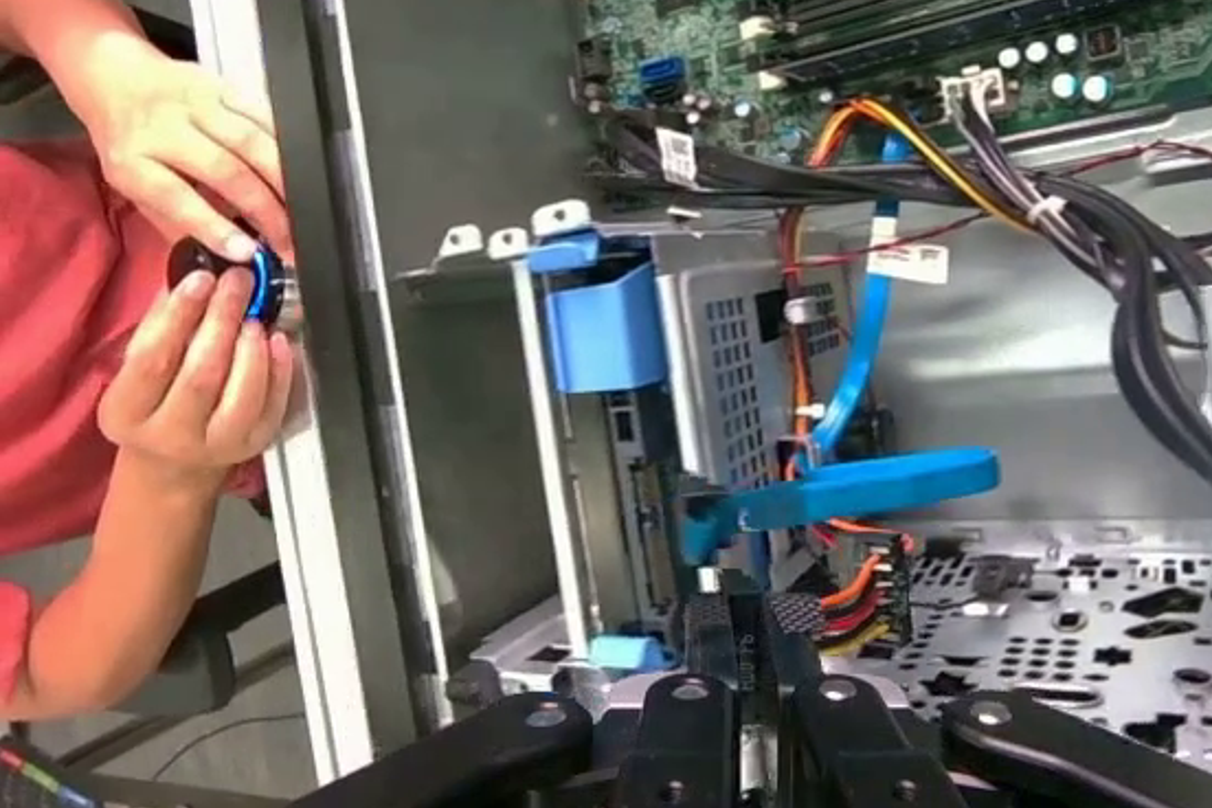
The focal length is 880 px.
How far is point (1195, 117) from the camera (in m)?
0.279
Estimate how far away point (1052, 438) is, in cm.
31.8
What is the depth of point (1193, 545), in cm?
29.6
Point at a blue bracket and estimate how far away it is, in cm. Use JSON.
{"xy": [921, 479], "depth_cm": 19.3}
